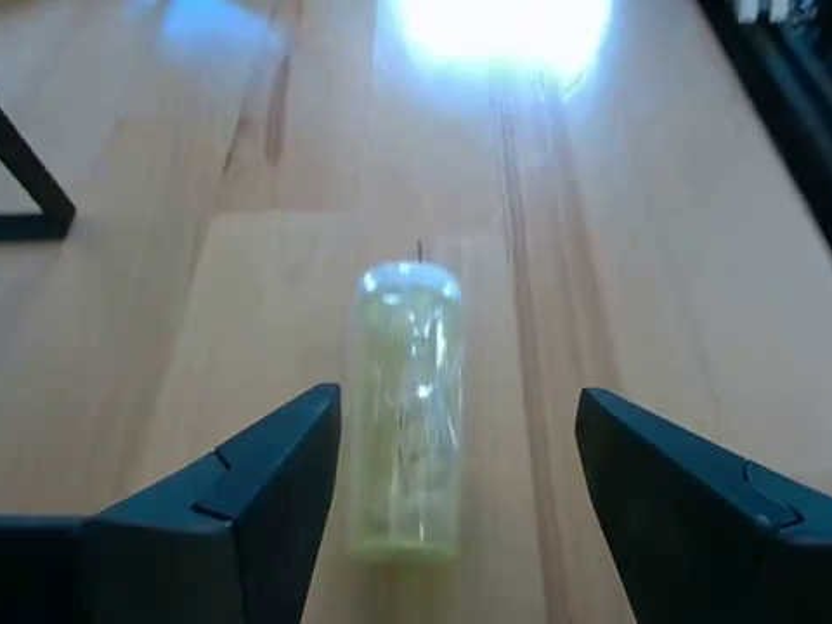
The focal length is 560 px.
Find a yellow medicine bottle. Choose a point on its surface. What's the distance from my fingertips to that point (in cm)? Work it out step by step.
Where the fingertips would meet: at (463, 415), depth ≈ 11.0 cm
Yellow medicine bottle: at (409, 408), depth ≈ 13.3 cm
Ahead = object depth - fingertip depth = 13.3 - 11.0 = 2.3 cm
Right of the fingertips ≈ -1.0 cm
Down from the fingertips ≈ 0.2 cm
Straight-line distance = sqrt(ahead^2 + right^2 + down^2) = sqrt(2.3^2 + (-1.0)^2 + 0.2^2) = 2.5 cm
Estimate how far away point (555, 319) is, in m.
0.153
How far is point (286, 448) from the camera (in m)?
0.076
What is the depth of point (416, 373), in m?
0.136
